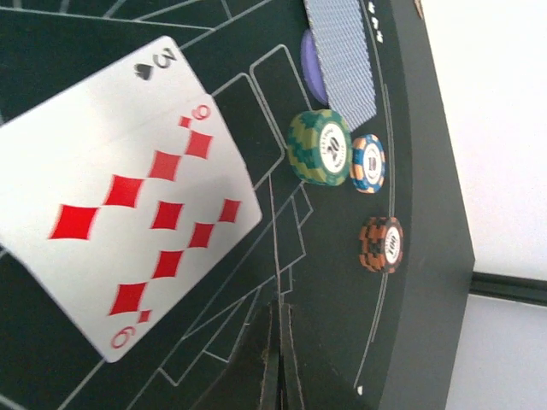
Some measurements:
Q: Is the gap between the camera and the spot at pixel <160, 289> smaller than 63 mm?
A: No
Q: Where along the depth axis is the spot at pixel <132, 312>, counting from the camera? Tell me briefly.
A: I'd say 111 mm.
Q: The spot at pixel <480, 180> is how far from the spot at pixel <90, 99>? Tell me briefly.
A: ~485 mm
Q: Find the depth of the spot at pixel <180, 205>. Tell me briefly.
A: It's about 124 mm away.
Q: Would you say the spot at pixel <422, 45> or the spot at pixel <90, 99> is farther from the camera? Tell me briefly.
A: The more distant is the spot at pixel <422, 45>.
